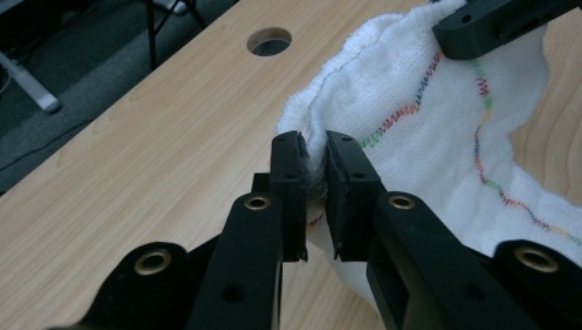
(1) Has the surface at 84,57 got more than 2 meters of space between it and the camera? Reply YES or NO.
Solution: NO.
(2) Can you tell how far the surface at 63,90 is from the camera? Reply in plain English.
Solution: Roughly 1.36 meters from the viewpoint.
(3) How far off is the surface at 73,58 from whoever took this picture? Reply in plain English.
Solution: 1.48 meters, roughly.
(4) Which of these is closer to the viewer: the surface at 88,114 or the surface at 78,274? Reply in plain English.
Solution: Going with the surface at 78,274.
